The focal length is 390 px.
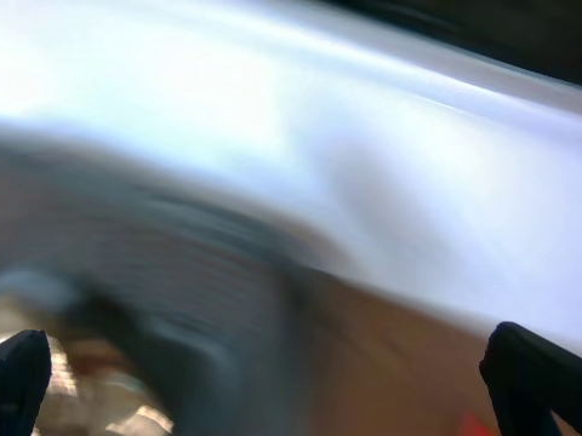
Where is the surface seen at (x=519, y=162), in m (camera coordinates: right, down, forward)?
(0.227, -0.055, 0.411)

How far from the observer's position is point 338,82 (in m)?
0.385

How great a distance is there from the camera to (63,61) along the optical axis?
15.08 inches

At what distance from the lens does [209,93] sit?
1.288ft

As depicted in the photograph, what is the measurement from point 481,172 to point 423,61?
0.129m

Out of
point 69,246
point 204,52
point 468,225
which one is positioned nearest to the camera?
point 204,52

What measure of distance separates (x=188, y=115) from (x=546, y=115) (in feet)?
1.147

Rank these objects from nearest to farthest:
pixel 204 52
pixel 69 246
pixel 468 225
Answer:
pixel 204 52, pixel 69 246, pixel 468 225

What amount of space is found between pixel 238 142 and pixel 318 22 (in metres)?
0.139

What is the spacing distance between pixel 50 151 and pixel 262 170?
0.764ft

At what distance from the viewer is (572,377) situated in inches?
2.93

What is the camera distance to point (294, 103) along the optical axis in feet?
1.296

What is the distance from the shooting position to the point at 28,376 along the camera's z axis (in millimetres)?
82

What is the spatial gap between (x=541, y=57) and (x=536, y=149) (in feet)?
0.282

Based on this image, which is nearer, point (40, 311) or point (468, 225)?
point (40, 311)

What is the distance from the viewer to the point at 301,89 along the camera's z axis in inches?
15.28

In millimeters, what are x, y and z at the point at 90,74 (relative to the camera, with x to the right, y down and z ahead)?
(-207, -148, 386)

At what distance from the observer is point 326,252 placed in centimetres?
47.5

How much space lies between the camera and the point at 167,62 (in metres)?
0.380

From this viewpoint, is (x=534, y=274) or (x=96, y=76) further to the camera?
(x=534, y=274)

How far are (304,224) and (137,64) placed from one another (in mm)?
247

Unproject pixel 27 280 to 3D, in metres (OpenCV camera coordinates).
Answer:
(-0.283, 0.067, 0.396)

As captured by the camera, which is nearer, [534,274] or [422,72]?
[422,72]
